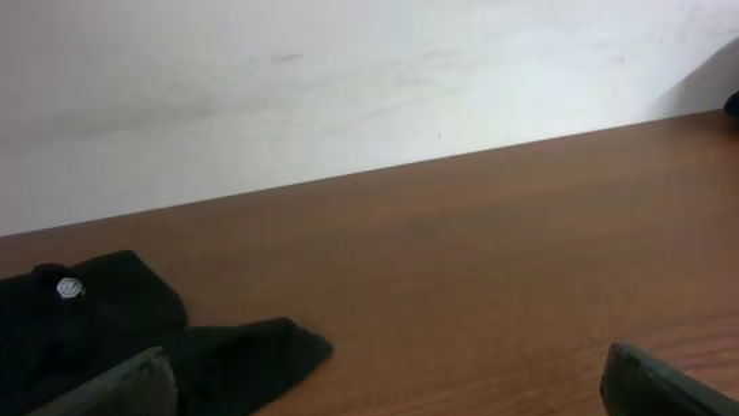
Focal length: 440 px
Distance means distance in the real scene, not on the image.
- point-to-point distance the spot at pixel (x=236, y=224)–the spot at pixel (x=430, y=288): 27.6 centimetres
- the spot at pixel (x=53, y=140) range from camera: 57.6 centimetres
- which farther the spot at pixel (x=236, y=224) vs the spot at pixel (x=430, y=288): the spot at pixel (x=236, y=224)
